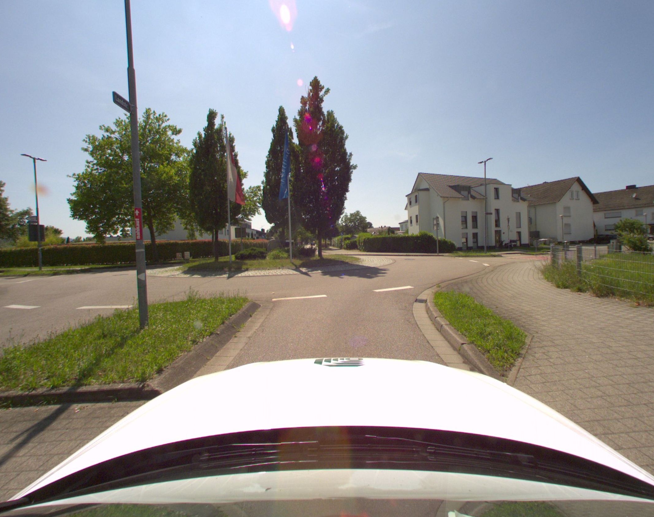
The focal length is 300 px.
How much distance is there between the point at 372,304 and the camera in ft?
24.2

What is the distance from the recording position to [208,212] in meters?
19.6

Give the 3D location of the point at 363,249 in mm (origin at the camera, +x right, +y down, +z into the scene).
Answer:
(5108, -1307, 40791)

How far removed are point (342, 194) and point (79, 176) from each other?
913 inches

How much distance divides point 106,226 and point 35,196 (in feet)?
32.3

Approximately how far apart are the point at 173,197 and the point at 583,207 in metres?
60.6

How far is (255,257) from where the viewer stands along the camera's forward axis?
1936cm

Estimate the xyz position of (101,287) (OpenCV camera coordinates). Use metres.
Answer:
(-8.96, 1.14, 12.25)

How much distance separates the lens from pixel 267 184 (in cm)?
2507

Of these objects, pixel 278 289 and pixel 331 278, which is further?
pixel 331 278

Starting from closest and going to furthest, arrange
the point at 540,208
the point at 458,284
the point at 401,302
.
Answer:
the point at 401,302, the point at 458,284, the point at 540,208

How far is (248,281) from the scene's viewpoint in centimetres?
1206

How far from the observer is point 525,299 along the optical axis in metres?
6.70

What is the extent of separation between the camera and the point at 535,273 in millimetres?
11814

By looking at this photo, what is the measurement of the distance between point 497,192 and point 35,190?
47.0 metres

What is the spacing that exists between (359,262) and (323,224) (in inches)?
127

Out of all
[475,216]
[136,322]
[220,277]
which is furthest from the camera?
[475,216]

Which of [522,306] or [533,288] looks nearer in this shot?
[522,306]

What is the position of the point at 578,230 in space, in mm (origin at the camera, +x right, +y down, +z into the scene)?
(41274, -4555, 47764)

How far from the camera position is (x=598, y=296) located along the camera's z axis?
6.68m

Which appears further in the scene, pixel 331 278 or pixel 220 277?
pixel 220 277

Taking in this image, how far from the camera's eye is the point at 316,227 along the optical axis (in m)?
20.0

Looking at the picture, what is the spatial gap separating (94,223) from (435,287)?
111ft
